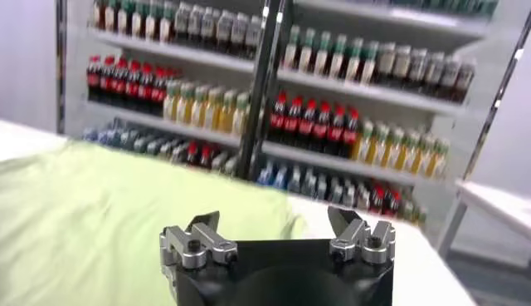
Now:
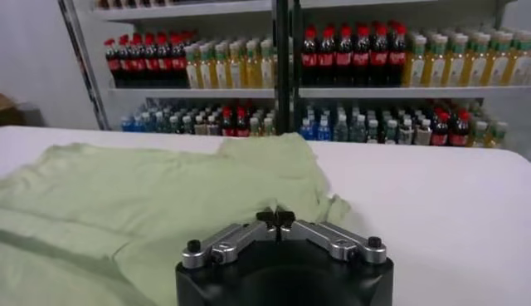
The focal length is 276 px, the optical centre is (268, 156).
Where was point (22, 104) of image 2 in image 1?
out of view
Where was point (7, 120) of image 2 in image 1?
out of view
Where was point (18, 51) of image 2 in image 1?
out of view
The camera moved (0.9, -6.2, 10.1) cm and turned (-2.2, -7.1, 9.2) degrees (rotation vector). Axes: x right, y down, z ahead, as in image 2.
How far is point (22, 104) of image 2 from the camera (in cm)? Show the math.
Same point in image 1: out of view, so can't triangulate
Estimated depth ≈ 235.6 cm
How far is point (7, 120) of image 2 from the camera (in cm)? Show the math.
Same point in image 1: out of view, so can't triangulate
Estimated depth ≈ 231.3 cm
